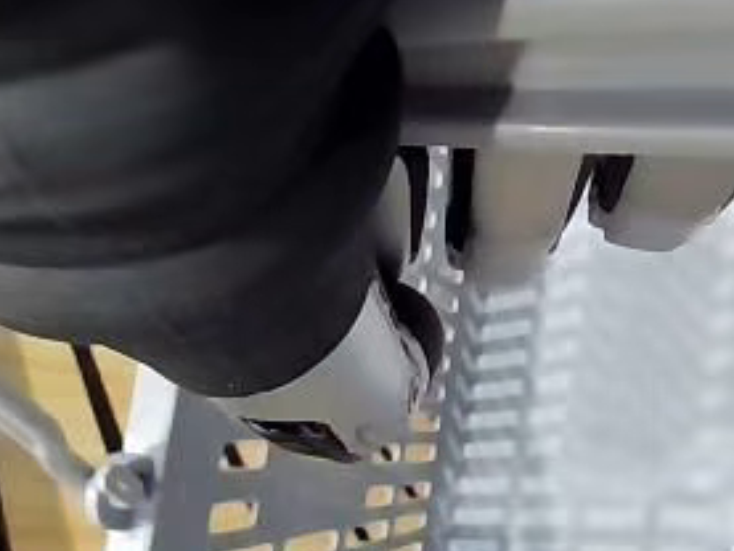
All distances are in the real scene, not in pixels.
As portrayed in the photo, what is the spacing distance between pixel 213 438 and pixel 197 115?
162 millimetres

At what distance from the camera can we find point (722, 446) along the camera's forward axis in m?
0.290

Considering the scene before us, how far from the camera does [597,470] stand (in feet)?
1.007

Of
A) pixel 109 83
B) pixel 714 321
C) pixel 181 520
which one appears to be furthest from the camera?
pixel 714 321

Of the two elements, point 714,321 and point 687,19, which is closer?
point 687,19

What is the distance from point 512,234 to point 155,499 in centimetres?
12.3

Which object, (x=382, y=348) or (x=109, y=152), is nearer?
(x=109, y=152)

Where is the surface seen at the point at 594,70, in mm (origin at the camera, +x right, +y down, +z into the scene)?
(18, -16, 67)

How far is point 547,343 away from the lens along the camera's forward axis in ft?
1.055

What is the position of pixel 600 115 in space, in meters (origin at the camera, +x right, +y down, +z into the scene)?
(0.020, -0.013, 0.069)

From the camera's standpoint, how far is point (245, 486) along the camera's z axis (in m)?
0.217

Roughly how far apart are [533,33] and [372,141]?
15 mm

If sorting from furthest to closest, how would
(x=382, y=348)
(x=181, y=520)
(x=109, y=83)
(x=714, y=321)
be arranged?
(x=714, y=321) → (x=181, y=520) → (x=382, y=348) → (x=109, y=83)

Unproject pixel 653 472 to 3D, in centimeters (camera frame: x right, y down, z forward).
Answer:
(11.0, 7.5, 29.9)

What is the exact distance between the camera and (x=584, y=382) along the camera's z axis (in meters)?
0.314

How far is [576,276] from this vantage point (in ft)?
1.057

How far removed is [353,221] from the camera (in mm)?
70

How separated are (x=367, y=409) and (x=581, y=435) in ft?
0.753

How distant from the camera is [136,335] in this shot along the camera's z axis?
0.234 ft

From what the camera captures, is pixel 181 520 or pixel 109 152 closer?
pixel 109 152

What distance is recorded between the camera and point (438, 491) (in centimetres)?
32.2

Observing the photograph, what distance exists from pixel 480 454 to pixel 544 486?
28 millimetres
